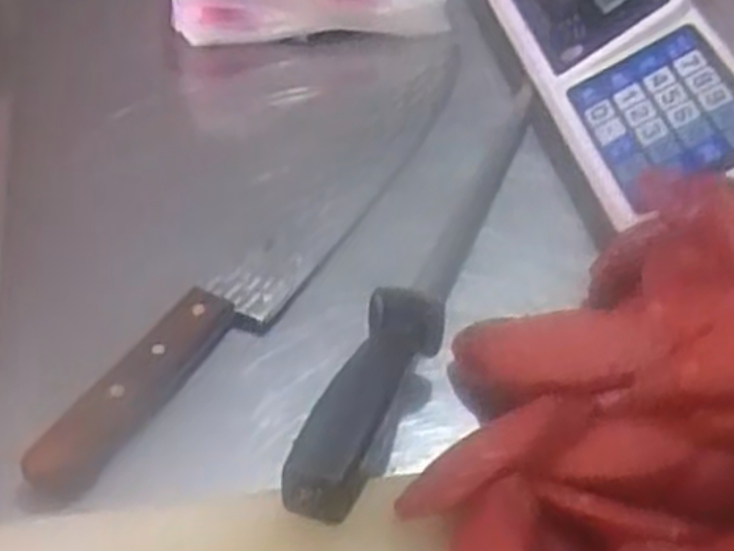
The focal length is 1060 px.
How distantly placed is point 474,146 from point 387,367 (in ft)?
0.75

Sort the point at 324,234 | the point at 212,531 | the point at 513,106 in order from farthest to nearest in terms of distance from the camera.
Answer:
1. the point at 513,106
2. the point at 324,234
3. the point at 212,531

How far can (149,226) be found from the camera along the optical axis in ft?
2.22

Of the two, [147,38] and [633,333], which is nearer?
[633,333]

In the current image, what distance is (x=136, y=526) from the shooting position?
0.42 meters

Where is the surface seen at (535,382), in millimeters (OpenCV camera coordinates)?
(74, 47, 470)

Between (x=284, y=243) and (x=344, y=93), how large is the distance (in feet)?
0.53

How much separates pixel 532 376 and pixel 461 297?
0.263 ft

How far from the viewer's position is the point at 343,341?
0.52m

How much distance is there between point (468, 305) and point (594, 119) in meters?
0.15

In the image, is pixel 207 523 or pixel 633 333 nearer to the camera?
pixel 207 523

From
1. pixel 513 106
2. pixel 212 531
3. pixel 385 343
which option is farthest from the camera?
pixel 513 106

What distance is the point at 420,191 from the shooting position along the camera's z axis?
1.986 ft

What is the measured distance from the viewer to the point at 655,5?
0.65 metres

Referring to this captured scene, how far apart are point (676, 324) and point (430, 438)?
12.0 centimetres

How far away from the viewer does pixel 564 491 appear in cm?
41.5

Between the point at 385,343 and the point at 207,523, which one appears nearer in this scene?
the point at 207,523

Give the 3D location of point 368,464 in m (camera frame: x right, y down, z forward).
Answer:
(0.001, 0.078, 0.435)

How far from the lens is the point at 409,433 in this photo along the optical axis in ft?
1.57

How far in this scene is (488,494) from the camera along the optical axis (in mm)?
413

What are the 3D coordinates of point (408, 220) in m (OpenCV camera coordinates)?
(0.022, -0.030, 0.585)

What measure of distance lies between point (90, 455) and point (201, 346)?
0.08 m

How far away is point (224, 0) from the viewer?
69.4 centimetres
